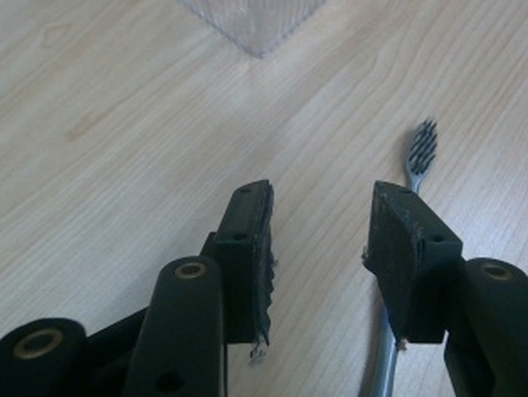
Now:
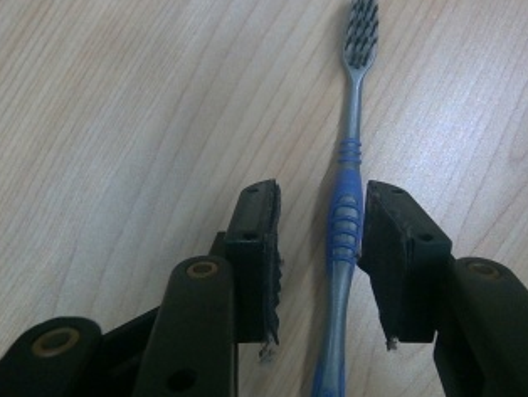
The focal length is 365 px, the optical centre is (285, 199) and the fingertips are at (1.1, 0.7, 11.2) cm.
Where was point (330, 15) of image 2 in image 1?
[398, 136]
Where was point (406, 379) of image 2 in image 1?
out of view
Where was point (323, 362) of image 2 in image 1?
out of view
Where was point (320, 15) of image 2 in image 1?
[390, 135]
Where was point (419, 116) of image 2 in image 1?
[460, 217]
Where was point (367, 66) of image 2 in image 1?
[424, 174]
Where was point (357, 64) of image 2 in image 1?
[417, 171]
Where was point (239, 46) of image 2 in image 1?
[329, 146]
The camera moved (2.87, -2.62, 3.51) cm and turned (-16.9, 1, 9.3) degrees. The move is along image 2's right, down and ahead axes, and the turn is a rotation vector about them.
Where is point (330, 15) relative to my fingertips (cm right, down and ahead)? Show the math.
In image 1: (398, 136)
Lens distortion: small
Corrected for the turn = (398, 136) rotated by (16.9, -1, -9.3) degrees = (381, -3)
Parallax in x = 381 − 330 = 51 px
Pixels from centre = 381 − 285 = 96 px
Depth = (focal length × move right − pixels from centre × move ahead) / parallax = (365 × 2.87 − 96 × 3.51) / 51 = (1047.55 − 336.96) / 51 = 710.59 / 51 = 13.9 cm
Right of the camera = (x − centre x) × depth / focal length = (330 − 285) × 13.9 / 365 = 1.7 cm
Down from the camera = (y − centre y) × depth / focal length = (15 − 199) × 13.9 / 365 = -7.0 cm
Offset = (right, down, depth) − fingertips = (1.7, -7.0, 13.9) − (1.1, 0.7, 11.2) = (0.6, -7.7, 2.7) cm
Would closing now pinch that exact spot? no
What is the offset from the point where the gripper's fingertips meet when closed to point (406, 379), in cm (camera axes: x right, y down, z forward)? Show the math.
In image 1: out of view, so can't triangulate
Depth ≈ 13.9 cm
Right of the camera = (x − centre x) × depth / focal length = (406 − 285) × 13.9 / 365 = 4.6 cm
Down from the camera = (y − centre y) × depth / focal length = (379 − 199) × 13.9 / 365 = 6.9 cm
Offset = (right, down, depth) − fingertips = (4.6, 6.9, 13.9) − (1.1, 0.7, 11.2) = (3.5, 6.2, 2.7) cm
Would closing now pinch that exact spot? no
